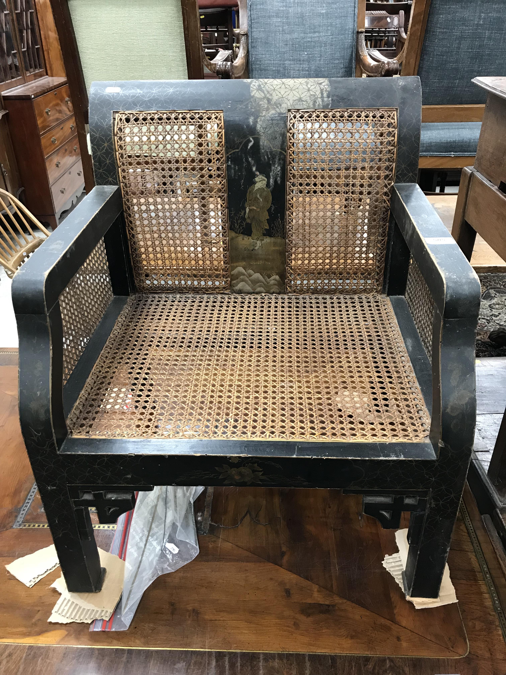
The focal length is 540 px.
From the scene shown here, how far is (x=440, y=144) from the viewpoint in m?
2.46

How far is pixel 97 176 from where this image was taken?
1.25 m

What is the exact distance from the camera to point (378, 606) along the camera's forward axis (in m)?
1.11

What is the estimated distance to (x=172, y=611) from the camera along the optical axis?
1.11 metres

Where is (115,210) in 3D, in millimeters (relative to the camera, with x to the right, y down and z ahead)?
(-313, -290, 1219)

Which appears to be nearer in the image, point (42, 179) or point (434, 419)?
point (434, 419)

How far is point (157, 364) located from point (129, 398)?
0.36ft

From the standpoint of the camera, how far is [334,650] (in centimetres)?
104

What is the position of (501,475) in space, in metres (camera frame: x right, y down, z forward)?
(0.58, 0.32, 1.25)

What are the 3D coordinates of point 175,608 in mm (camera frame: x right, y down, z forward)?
(-162, 563, 1114)

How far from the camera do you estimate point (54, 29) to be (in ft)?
11.6

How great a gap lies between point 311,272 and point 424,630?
2.66 feet

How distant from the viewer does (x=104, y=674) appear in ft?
3.30

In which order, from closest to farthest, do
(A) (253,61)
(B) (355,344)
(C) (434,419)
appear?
(C) (434,419) < (B) (355,344) < (A) (253,61)

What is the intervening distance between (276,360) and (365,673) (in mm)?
614

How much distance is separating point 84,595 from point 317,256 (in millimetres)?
911

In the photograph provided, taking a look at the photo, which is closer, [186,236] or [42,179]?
[186,236]

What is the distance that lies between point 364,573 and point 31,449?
750mm

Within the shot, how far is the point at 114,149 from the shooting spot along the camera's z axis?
1222 mm

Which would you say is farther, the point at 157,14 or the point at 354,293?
the point at 157,14

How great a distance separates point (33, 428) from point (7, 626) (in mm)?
485

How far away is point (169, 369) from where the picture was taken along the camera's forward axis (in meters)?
1.10

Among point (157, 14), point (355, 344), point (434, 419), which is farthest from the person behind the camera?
point (157, 14)
